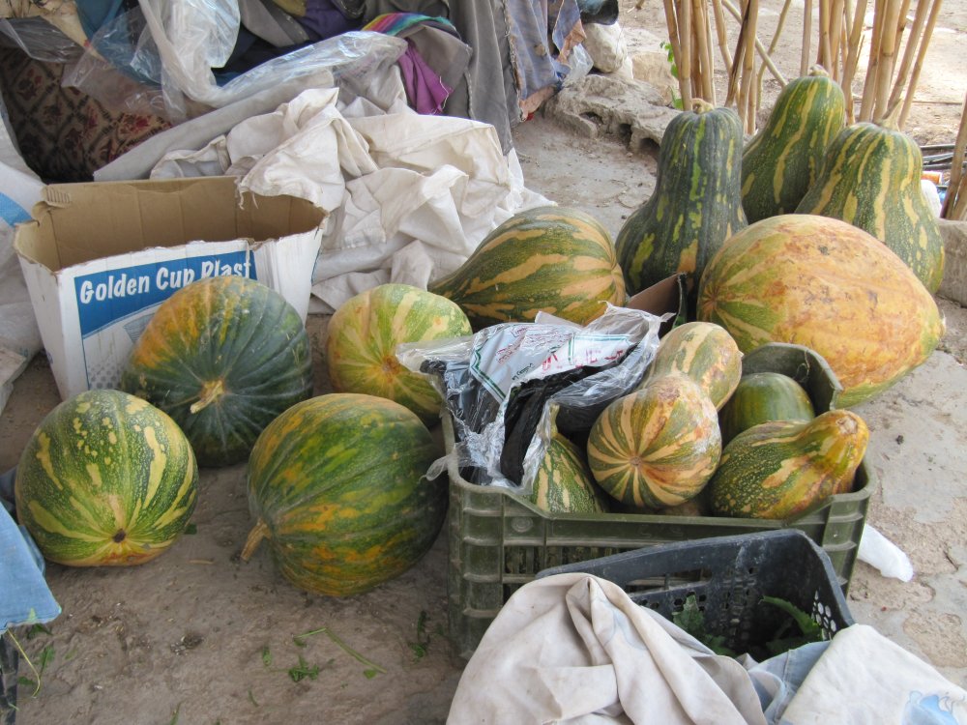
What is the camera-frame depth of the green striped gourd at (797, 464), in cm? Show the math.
Edges: (708, 482), (865, 454)
Actual span across the view ≈ 33.4 cm
Span in the image = sqrt((865 - 708)^2 + (482 - 454)^2) = 159 px
Focal length ≈ 870 px
Distance = focal length * actual span / span in the image = 870 * 33.4 / 159 = 182.8 cm
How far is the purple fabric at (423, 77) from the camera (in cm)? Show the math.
Edges: (397, 60), (442, 112)
Actual span across the view ≈ 30.4 cm
Span in the image = sqrt((442 - 397)^2 + (112 - 60)^2) = 69 px
Distance = focal length * actual span / span in the image = 870 * 30.4 / 69 = 383.3 cm
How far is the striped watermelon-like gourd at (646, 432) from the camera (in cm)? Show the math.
Edges: (660, 375), (659, 510)
Actual span across the view ≈ 27.9 cm
Span in the image = sqrt((660 - 659)^2 + (510 - 375)^2) = 135 px
Distance = focal length * actual span / span in the image = 870 * 27.9 / 135 = 179.8 cm
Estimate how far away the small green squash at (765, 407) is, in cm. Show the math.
Edges: (719, 420), (808, 394)
Actual span across the view ≈ 22.7 cm
Span in the image = sqrt((808 - 719)^2 + (420 - 394)^2) = 93 px
Distance = focal length * actual span / span in the image = 870 * 22.7 / 93 = 212.4 cm
